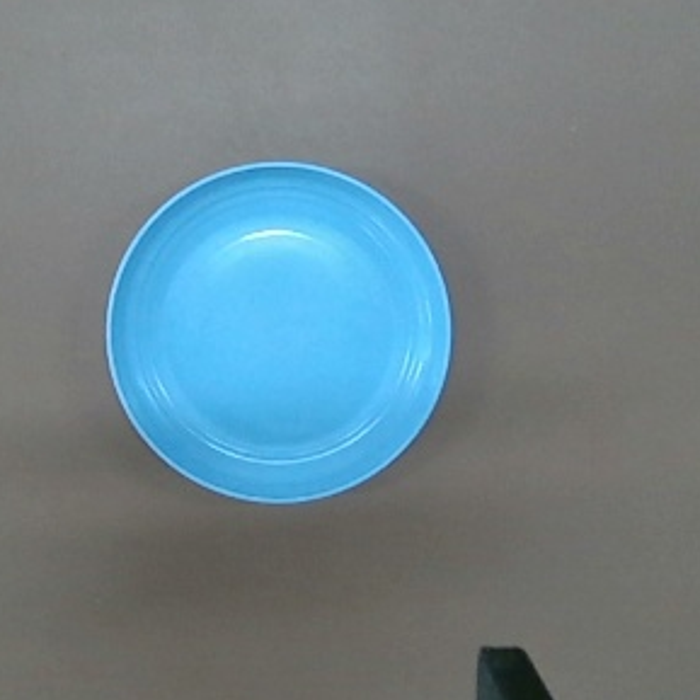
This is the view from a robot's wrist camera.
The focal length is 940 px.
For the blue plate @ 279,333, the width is 7.7 in.
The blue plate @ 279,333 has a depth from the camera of 21.9 in.
